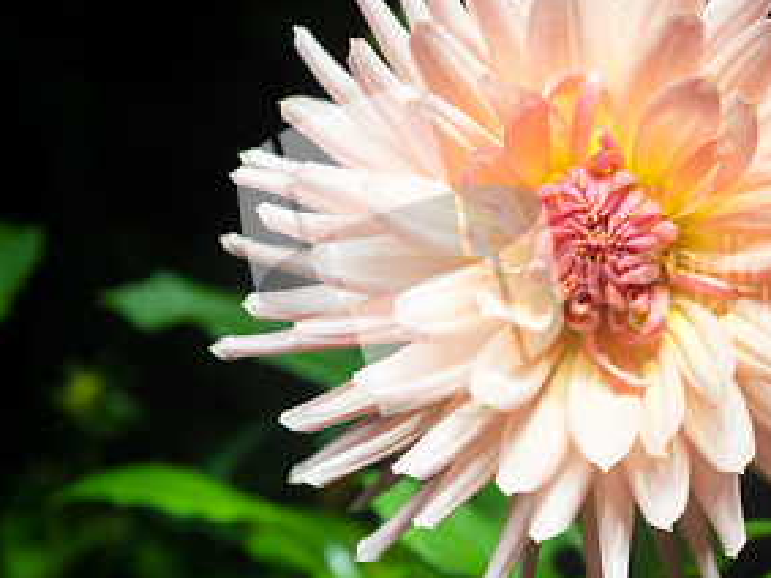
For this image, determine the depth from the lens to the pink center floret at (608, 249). 20.1 centimeters
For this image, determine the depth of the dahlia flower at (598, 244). 20.1 centimeters
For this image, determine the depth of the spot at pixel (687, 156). 19.8 centimeters
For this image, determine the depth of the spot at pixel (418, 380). 19.0 centimeters
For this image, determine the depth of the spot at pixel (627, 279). 20.0 centimeters
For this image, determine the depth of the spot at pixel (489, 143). 19.7 centimeters
